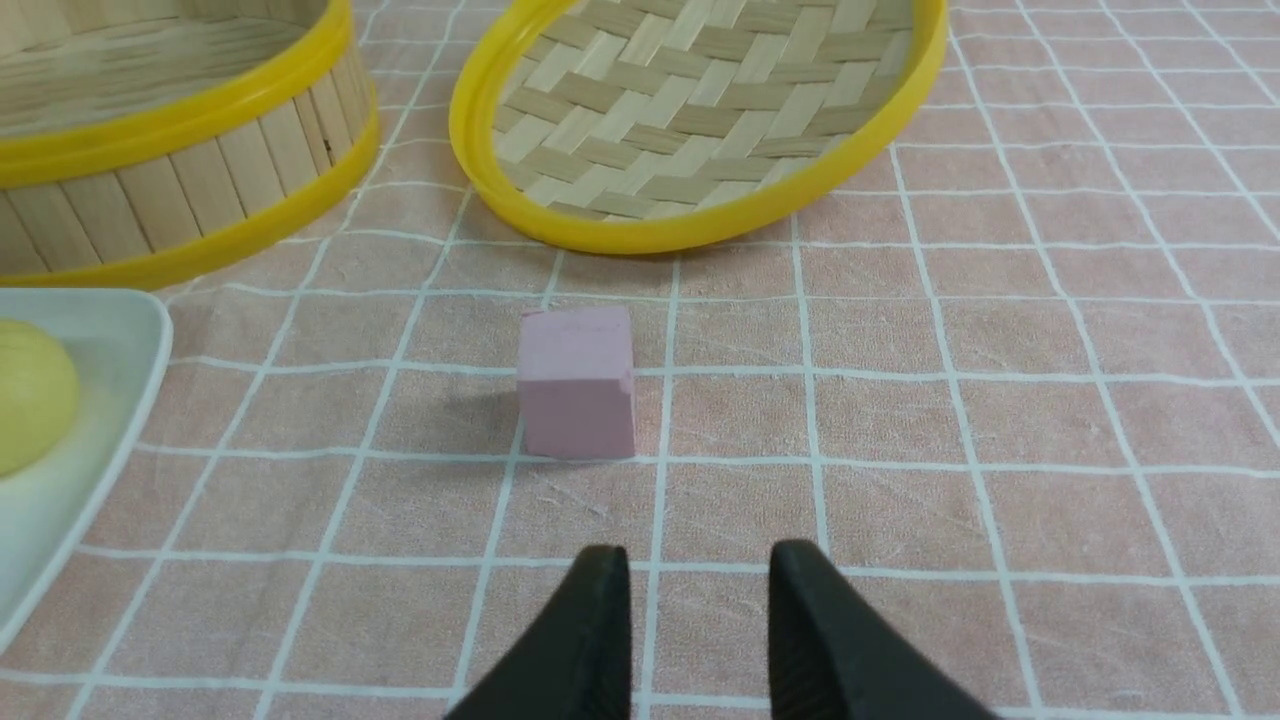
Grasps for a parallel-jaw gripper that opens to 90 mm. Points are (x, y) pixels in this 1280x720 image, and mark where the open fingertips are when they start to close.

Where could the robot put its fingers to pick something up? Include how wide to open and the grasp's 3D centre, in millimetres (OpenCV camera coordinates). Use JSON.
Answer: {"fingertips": [[498, 407], [668, 400]], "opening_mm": 56, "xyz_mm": [-25, 9, 299]}

